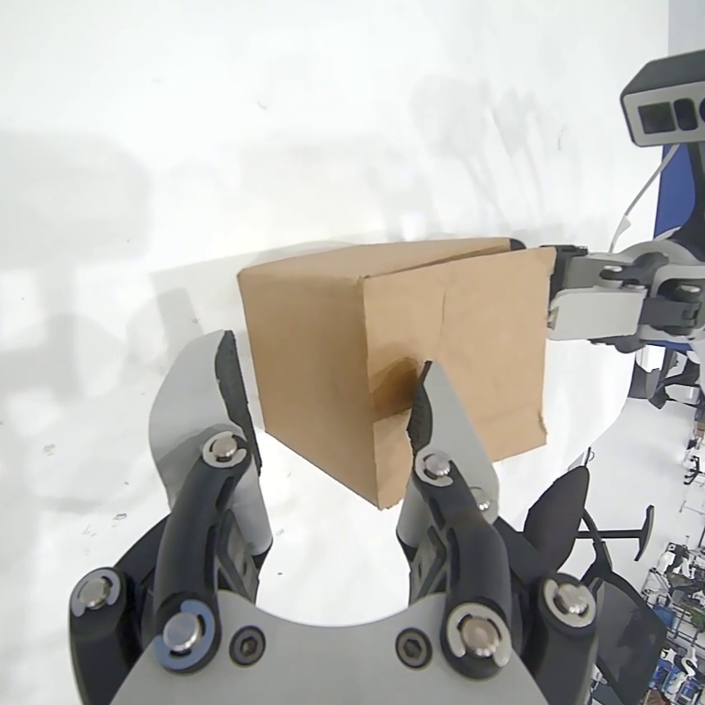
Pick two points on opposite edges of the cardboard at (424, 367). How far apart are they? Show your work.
Real span: about 12.5 cm
Edge pixels: (259, 396), (544, 346)
Span in the image = sqrt((544 - 259)^2 + (396 - 346)^2) = 289 px
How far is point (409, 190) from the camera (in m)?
0.223
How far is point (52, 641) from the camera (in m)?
0.153
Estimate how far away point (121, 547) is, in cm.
16.4
